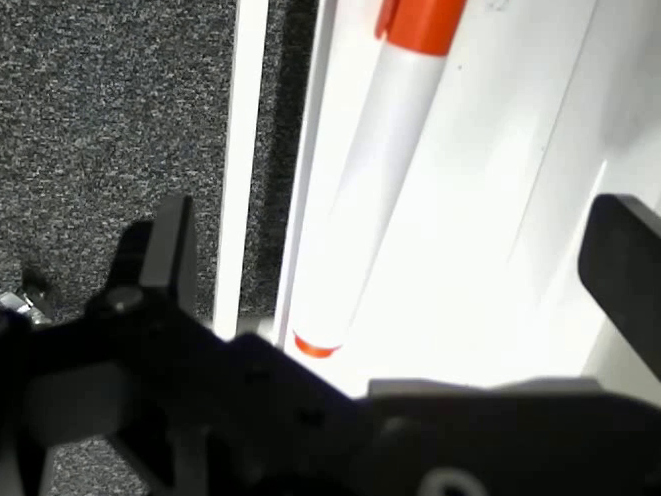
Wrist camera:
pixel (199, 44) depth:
801 mm
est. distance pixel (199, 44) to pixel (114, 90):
117 mm
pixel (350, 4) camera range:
161 mm
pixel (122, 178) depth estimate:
865 mm
